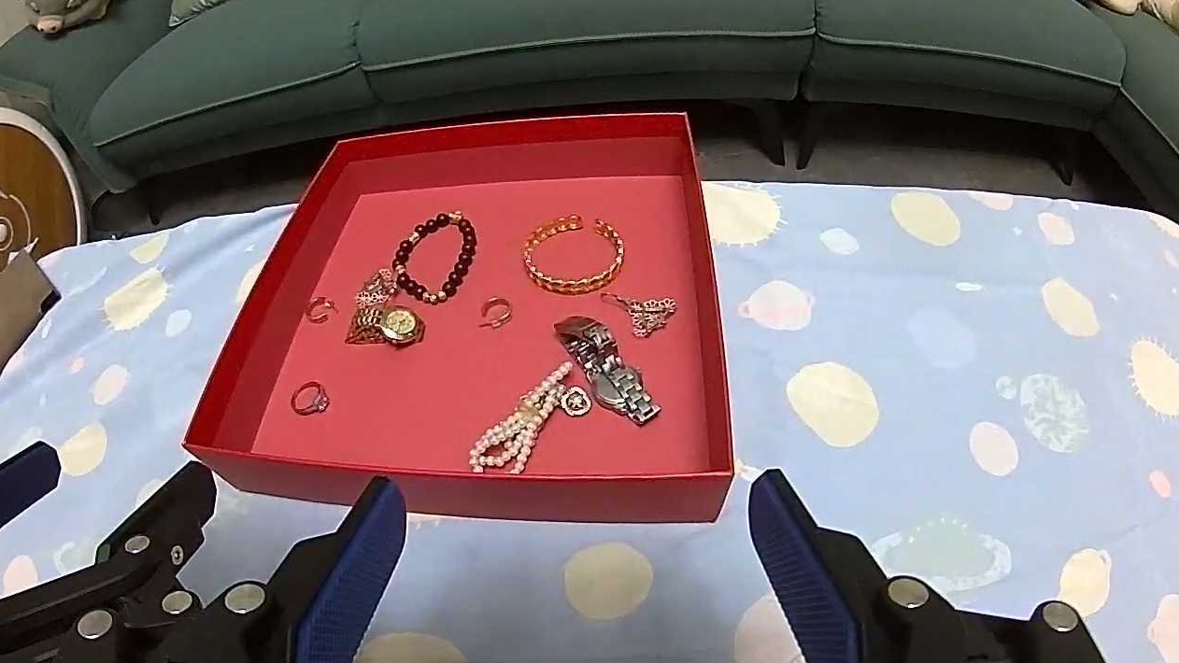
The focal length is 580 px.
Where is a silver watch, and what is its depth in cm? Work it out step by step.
Position in the image: (617, 387)
Opposite edges: (575, 316), (641, 424)
Size in the image = sqrt((641 - 575)^2 + (424 - 316)^2) = 127 px
Actual size ≈ 6.3 cm
Depth = focal length * actual size / size in the image = 580 * 6.3 / 127 = 28.8 cm
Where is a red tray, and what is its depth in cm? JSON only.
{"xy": [404, 416], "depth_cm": 27.7}
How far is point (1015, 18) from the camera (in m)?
0.64
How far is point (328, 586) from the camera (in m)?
0.08
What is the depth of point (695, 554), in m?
0.22
